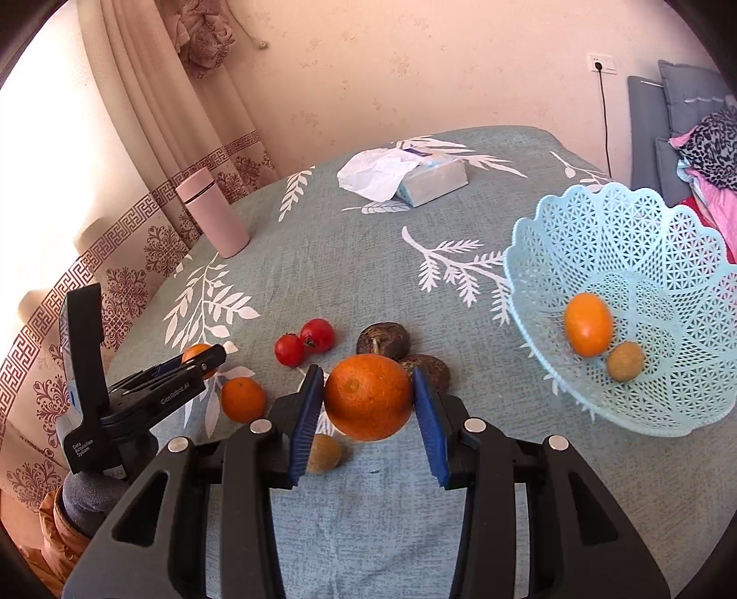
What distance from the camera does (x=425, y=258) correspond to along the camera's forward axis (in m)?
0.27

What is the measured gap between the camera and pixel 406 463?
0.498 feet

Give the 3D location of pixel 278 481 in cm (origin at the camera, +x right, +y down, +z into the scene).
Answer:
(-2.3, 4.8, 6.3)

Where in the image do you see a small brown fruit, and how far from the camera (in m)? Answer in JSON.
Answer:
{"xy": [325, 454], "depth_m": 0.157}

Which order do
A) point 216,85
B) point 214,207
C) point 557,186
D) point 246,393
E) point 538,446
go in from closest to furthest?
1. point 538,446
2. point 246,393
3. point 557,186
4. point 214,207
5. point 216,85

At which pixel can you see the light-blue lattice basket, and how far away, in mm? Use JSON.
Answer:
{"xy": [521, 240], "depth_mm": 180}

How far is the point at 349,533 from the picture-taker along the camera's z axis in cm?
12.5

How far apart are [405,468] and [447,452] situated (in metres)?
0.10

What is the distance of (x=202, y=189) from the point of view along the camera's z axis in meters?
0.37

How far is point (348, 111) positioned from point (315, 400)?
1101 millimetres

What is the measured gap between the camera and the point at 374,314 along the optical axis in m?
0.25

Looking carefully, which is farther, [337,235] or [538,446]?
[337,235]

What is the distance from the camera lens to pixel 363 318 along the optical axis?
0.25 meters

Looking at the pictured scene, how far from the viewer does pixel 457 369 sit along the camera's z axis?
18.5 cm

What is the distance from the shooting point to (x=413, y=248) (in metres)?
0.29

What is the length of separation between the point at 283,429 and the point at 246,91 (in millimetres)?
1241

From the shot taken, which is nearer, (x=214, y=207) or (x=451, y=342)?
(x=451, y=342)

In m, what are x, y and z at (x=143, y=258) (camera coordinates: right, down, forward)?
(-0.516, -0.104, 0.509)

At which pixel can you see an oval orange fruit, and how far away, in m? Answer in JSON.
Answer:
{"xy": [588, 325], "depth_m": 0.133}

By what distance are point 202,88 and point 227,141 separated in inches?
10.39
